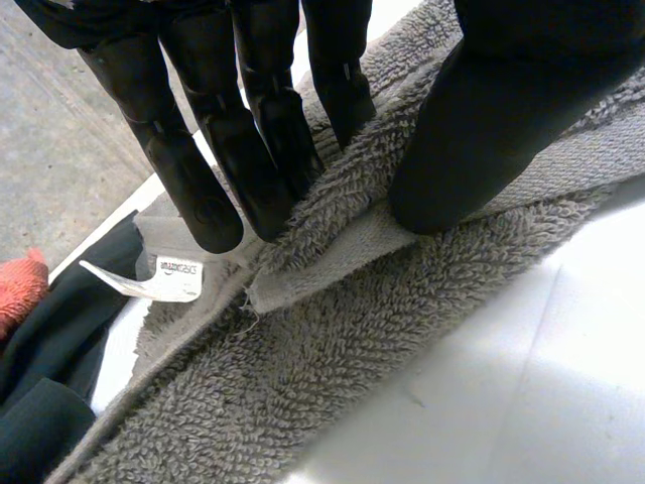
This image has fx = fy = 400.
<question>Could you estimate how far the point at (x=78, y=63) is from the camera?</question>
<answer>49.3cm.</answer>
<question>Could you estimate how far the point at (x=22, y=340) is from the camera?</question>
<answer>19.7cm.</answer>
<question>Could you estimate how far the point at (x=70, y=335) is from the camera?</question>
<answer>21.1cm.</answer>
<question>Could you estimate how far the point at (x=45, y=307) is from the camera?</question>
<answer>20.9cm.</answer>
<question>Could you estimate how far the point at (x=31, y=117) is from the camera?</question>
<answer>46.3cm.</answer>
